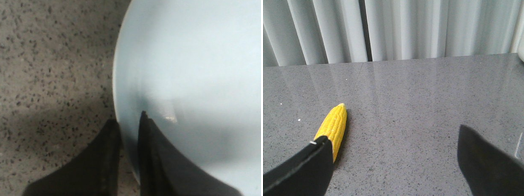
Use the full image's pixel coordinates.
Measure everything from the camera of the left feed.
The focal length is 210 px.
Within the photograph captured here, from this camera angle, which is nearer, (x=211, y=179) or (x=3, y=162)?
(x=211, y=179)

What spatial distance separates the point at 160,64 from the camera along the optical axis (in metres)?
0.127

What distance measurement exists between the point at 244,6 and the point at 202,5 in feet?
0.084

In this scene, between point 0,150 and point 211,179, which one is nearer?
point 211,179

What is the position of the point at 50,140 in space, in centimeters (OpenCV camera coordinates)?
(-4.8, 2.6, 12.7)

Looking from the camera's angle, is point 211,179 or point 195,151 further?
point 195,151

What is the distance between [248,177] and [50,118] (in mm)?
127

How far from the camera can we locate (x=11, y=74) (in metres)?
0.124

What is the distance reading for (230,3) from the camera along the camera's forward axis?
4.87 inches

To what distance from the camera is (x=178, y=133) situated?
13.2 cm

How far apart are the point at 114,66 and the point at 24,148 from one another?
0.239ft

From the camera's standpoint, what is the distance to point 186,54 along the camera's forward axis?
0.127 metres

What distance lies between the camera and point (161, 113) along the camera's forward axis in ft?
0.426

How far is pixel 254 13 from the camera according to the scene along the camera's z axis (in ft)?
0.410

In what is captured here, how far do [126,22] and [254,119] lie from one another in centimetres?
10.0

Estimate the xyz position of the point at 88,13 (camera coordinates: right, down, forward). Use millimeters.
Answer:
(-25, -50, 121)

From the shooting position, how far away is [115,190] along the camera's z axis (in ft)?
0.330

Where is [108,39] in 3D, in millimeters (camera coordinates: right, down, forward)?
(-13, -35, 123)

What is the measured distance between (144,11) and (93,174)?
9.6 centimetres

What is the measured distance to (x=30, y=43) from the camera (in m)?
0.122

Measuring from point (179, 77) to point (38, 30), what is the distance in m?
0.089
